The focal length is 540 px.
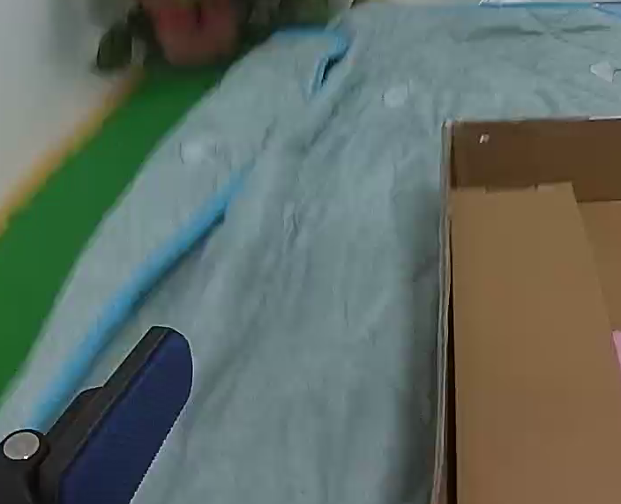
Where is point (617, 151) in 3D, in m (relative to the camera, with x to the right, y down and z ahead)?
(0.231, -0.072, 0.358)

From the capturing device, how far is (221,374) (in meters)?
0.36

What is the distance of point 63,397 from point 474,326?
257 mm

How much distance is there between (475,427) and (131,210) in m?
0.34

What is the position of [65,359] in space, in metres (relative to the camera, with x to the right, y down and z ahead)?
(-0.168, 0.076, 0.339)

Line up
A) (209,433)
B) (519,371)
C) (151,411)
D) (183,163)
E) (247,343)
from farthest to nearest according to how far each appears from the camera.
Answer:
(183,163), (247,343), (209,433), (519,371), (151,411)

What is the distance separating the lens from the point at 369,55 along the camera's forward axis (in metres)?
0.65

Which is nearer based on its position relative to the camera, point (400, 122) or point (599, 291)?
point (599, 291)

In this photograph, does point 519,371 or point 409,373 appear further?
point 409,373

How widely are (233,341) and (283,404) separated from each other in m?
0.06

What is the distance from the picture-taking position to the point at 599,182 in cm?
38.1

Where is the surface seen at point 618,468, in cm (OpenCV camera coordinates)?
(12.4, 9.8, 19.1)

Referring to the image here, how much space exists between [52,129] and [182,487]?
1.914 feet

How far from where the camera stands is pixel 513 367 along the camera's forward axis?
240 mm

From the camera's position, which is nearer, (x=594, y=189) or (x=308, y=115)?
(x=594, y=189)

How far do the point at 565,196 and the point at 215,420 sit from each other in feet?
0.86

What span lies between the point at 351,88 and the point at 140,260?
331 millimetres

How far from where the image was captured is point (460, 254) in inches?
11.73

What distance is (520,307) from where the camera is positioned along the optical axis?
0.26m

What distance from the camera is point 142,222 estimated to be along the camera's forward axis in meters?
0.44

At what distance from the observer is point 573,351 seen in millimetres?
237

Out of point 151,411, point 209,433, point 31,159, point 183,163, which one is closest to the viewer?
point 151,411

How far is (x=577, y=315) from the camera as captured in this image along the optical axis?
25.0 cm
